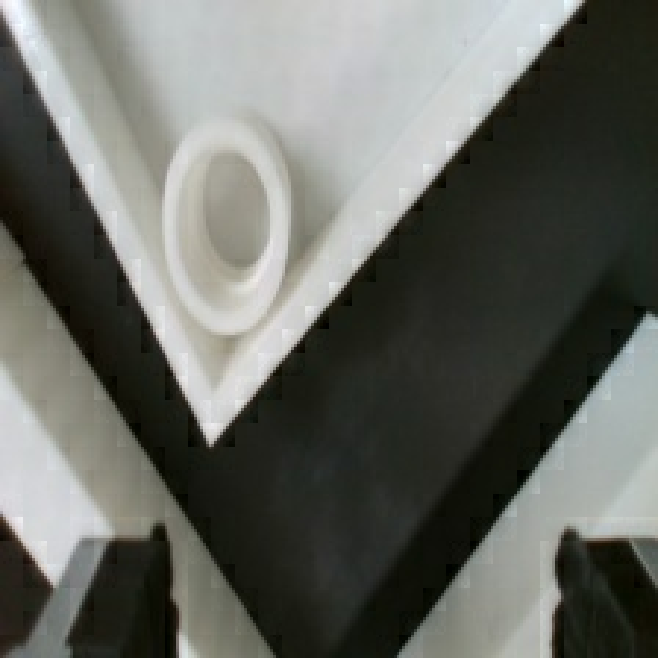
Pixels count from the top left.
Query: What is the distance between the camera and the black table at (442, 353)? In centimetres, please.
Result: approximately 15.8 centimeters
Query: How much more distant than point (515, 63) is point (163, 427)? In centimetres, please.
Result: approximately 4.0 centimeters
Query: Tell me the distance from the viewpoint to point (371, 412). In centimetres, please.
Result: approximately 16.0 centimeters
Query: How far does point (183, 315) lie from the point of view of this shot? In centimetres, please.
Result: approximately 12.4 centimeters
